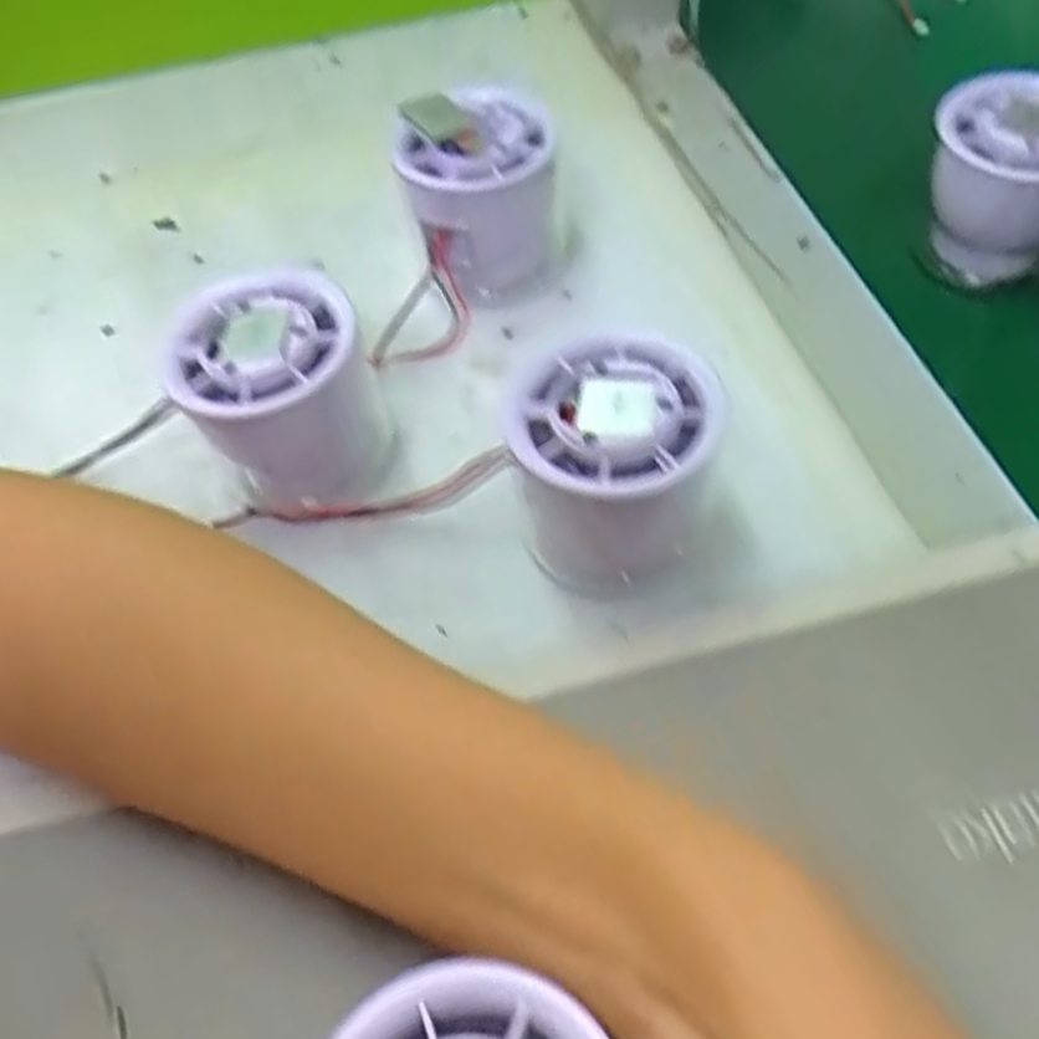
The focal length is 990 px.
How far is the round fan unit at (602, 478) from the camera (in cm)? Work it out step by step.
Endpoints: (613, 332), (613, 589)
Actual size: about 7.2 cm
Size in the image = 589 - 332 = 257 px
Depth = focal length * actual size / size in the image = 990 * 7.2 / 257 = 27.7 cm
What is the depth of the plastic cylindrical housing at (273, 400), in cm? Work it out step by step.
Endpoints: (288, 267), (288, 506)
Actual size: about 7.3 cm
Size in the image = 506 - 267 = 239 px
Depth = focal length * actual size / size in the image = 990 * 7.3 / 239 = 30.2 cm
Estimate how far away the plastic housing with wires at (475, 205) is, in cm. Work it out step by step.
Endpoints: (475, 86), (475, 299)
Actual size: about 7.6 cm
Size in the image = 299 - 86 = 213 px
Depth = focal length * actual size / size in the image = 990 * 7.6 / 213 = 35.3 cm
